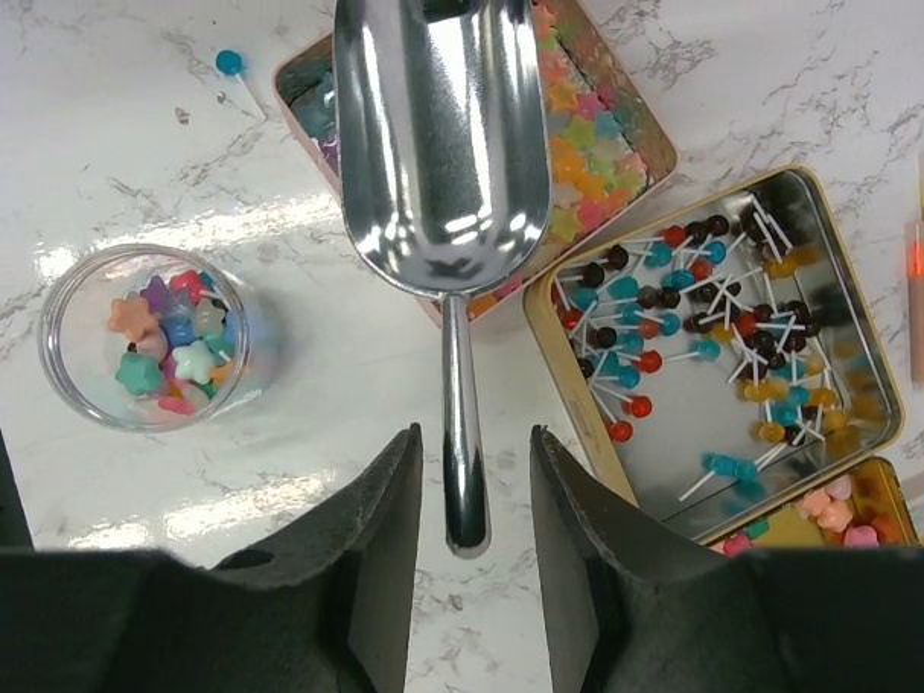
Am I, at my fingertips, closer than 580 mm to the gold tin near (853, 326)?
Yes
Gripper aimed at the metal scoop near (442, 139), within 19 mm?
No
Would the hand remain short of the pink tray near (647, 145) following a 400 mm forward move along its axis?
No
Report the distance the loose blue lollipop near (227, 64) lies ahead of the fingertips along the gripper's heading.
Around 277 mm
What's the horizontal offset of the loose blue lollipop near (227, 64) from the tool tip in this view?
146 mm to the left
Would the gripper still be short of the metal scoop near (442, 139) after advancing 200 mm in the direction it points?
No
